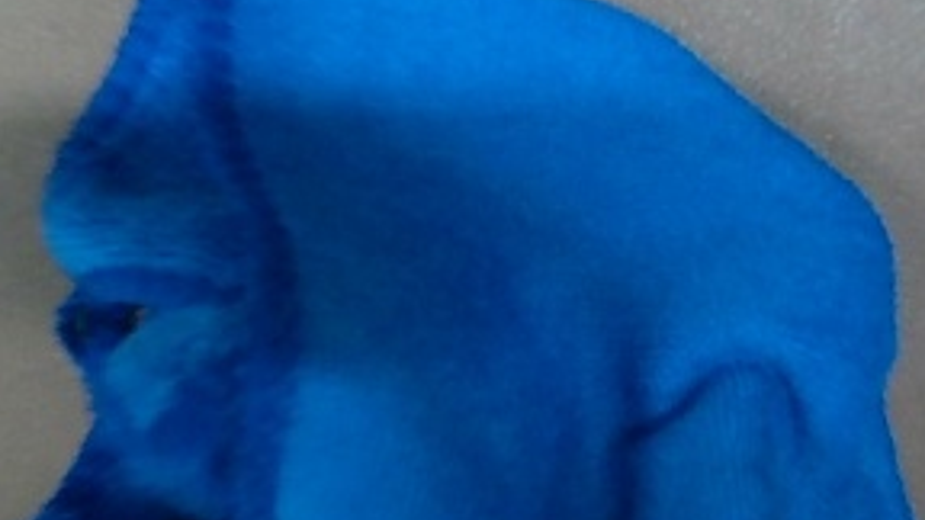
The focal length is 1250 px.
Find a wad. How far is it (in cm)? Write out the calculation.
Position in the image: (512, 418)
Edges: (82, 447), (904, 487)
Span in the image = sqrt((904 - 82)^2 + (487 - 447)^2) = 823 px
Actual span ≈ 10.8 cm
Distance = focal length * actual span / span in the image = 1250 * 10.8 / 823 = 16.4 cm
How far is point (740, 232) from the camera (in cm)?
15.7
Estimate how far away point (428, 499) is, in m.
0.154
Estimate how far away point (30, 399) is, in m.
0.181
